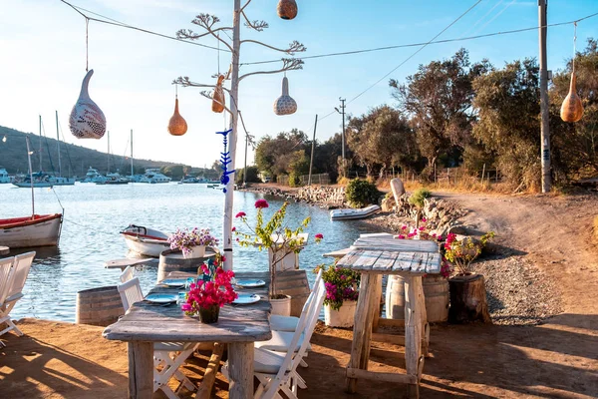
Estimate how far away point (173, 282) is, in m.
4.855
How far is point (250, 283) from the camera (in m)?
4.992
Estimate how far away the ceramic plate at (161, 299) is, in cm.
415.2
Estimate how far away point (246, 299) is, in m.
4.195
